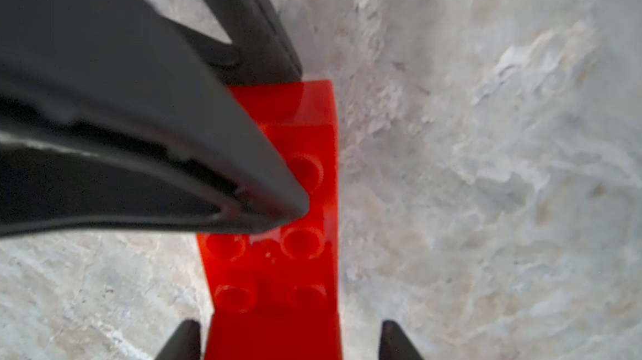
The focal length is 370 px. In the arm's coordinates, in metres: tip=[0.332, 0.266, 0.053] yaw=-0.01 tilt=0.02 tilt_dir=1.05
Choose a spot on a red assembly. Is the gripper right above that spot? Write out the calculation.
Red assembly: at (277, 256)
Spot straight below the gripper: (299, 341)
Gap right in the picture ≈ -0.005 m
Gap up in the picture ≈ 0.030 m
Picture right, in the arm's axes = (cos(yaw), sin(yaw)) = (cos(-0.01), sin(-0.01)) = (1.000, -0.010)
Picture up, in the arm's axes = (-sin(yaw), cos(yaw)) = (0.010, 1.000)
Move = gap right × picture right + gap up × picture up = -0.005 × (1.000, -0.010) + 0.030 × (0.010, 1.000) = (-0.005, 0.030) m
Goal = tip + move = (0.332, 0.266) + (-0.005, 0.030) = (0.327, 0.296) m
Length of the move = √((-0.005)² + 0.030²) = 0.030 m
Lined up (within 0.02 m)? 0.030 ≥ 0.02, so no
